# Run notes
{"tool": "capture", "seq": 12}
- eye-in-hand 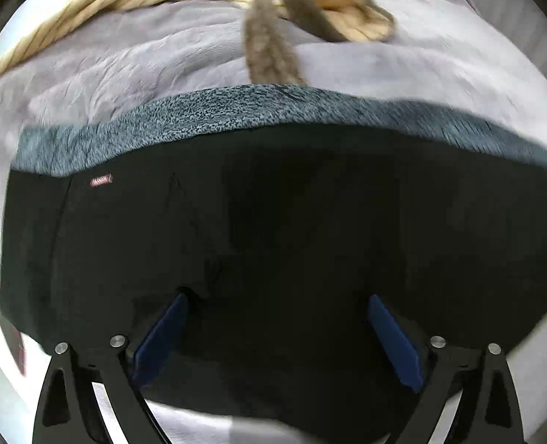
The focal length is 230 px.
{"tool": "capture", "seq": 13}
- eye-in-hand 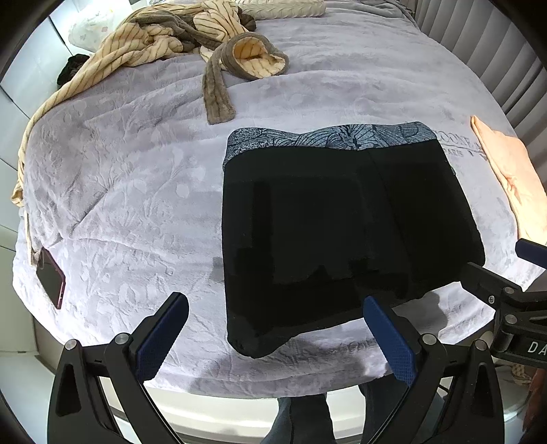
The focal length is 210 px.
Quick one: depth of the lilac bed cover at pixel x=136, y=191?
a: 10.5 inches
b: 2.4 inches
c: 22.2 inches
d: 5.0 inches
a: 10.5 inches
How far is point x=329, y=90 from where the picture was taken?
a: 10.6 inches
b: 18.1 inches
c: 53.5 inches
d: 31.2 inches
a: 10.6 inches
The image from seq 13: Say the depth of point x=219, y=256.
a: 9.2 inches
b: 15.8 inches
a: 9.2 inches
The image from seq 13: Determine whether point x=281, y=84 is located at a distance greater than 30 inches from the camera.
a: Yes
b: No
b: No
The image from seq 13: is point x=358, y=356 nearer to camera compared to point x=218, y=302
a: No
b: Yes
b: Yes
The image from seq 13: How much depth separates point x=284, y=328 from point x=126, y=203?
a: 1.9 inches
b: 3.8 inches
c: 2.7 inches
b: 3.8 inches
